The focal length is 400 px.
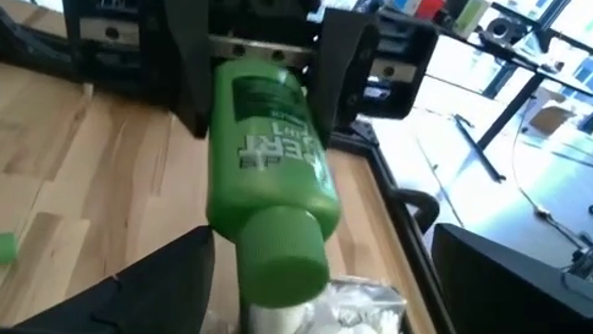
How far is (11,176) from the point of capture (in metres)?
0.366

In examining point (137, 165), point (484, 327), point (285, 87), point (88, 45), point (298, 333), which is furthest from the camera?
point (137, 165)

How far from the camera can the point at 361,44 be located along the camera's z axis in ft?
0.622

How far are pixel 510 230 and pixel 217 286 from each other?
2465 mm

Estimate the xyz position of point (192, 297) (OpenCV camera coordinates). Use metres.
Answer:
(-0.023, 0.029, 0.086)

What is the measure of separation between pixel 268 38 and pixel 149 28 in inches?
2.27

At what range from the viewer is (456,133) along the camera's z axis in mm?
3265

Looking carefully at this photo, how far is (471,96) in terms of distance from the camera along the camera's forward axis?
396.6 centimetres

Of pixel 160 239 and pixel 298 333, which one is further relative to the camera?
pixel 160 239

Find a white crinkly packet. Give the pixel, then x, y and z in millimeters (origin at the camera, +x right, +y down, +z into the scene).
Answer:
[330, 329], at (26, 125, 304)

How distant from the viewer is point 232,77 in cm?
14.4

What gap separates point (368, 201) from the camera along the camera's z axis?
56.4 cm

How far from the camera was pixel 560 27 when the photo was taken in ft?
12.477

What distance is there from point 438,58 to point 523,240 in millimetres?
1970

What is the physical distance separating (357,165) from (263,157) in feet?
1.725

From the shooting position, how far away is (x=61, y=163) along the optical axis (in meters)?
0.400

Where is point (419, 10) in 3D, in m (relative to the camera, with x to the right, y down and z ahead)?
(0.654, -0.830, 2.107)

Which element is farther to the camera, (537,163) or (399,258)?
(537,163)
